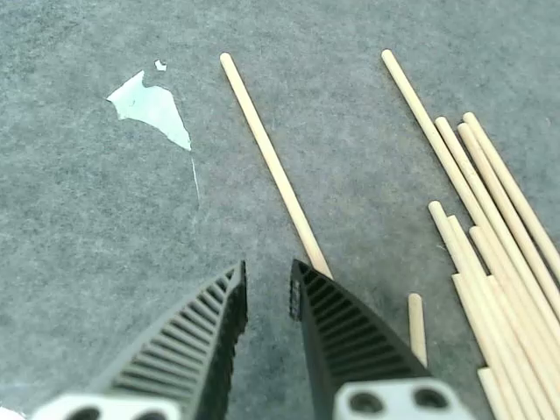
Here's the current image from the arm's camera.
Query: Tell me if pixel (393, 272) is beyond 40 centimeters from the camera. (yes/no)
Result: No.
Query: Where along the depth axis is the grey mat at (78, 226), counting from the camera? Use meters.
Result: That's 0.163 meters.
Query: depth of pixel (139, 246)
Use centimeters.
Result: 16.4 centimeters from the camera.
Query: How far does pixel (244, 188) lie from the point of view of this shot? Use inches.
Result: It's roughly 7.1 inches from the lens.
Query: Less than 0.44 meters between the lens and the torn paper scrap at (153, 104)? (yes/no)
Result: Yes.
